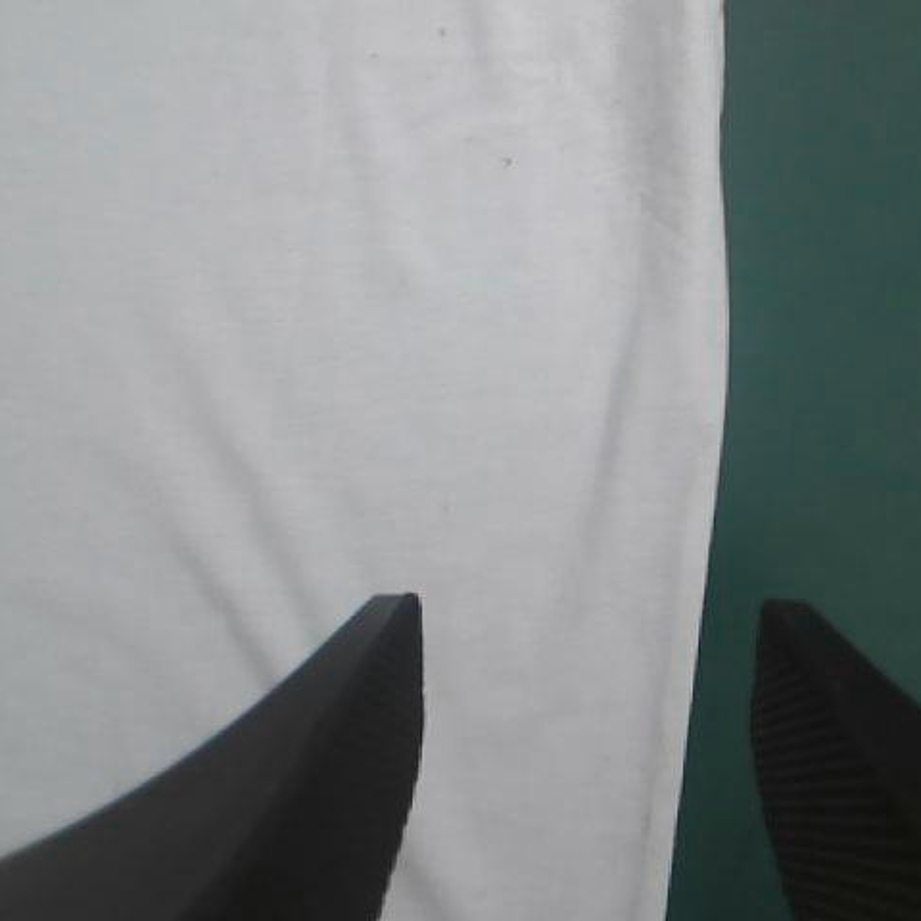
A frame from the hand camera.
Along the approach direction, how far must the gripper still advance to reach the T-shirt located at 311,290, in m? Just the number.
0.224
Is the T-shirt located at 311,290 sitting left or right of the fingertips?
left
